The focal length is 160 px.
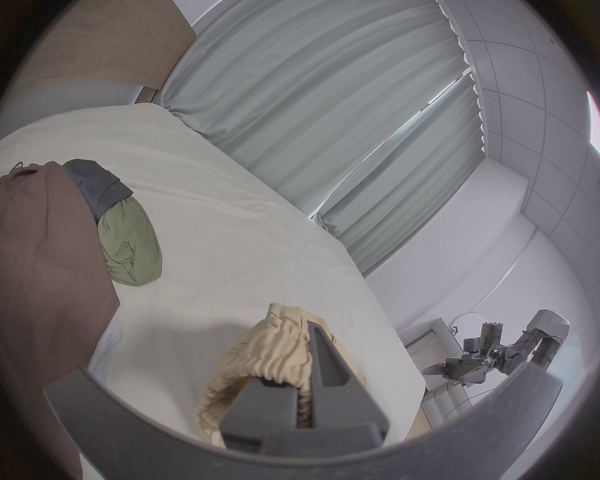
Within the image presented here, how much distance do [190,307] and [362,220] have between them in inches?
64.93

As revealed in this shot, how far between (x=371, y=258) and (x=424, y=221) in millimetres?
890

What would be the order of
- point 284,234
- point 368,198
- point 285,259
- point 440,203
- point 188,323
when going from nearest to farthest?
1. point 188,323
2. point 285,259
3. point 284,234
4. point 368,198
5. point 440,203

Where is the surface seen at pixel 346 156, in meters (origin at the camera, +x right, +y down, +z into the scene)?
(0.360, -0.642, 1.134)

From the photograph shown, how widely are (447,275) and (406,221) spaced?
93.4 centimetres

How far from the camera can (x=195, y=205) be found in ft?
1.24

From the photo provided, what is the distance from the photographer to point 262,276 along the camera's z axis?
1.303 feet

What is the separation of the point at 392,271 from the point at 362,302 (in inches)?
58.60

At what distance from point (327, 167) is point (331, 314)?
1.05 m

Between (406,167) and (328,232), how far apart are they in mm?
973

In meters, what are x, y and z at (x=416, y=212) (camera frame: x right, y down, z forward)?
(1.385, -0.338, 1.661)

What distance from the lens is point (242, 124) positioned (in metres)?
0.86

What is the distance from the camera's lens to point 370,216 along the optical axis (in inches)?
62.80

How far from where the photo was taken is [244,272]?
14.17 inches

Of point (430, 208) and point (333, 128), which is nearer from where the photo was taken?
point (333, 128)

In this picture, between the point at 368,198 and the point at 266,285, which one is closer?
the point at 266,285

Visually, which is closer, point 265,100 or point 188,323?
point 188,323

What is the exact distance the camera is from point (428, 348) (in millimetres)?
1570

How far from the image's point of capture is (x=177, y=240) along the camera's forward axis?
271 mm

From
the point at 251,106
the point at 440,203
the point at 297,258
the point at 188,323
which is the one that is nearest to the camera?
the point at 188,323

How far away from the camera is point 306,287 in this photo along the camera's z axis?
0.52 meters

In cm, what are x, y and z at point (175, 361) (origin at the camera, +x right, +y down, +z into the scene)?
(-15.8, 15.4, 14.3)

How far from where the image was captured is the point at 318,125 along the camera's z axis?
3.125 feet
